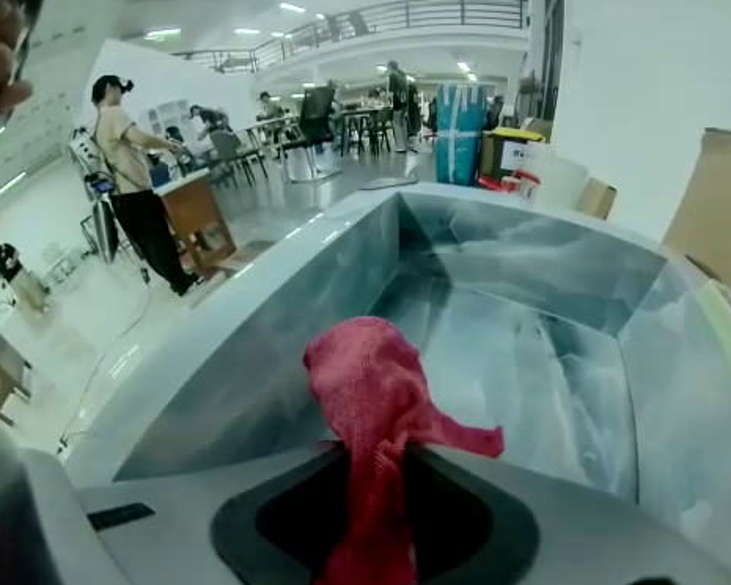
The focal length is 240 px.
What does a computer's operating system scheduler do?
It decides which program or task gets to use the processor and when.

What distance is the red towel at 370,401 from the camera at, in centimeters? Digits only.
9.8

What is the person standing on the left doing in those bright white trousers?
The trousers are black, not white.

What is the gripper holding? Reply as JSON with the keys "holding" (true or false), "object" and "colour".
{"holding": true, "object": "cloth", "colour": "red"}

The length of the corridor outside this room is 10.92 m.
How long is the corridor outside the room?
The corridor outside the room is 10.92 m long.

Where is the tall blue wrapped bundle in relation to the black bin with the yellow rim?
The blue bundle is next to the bin, just to its left.

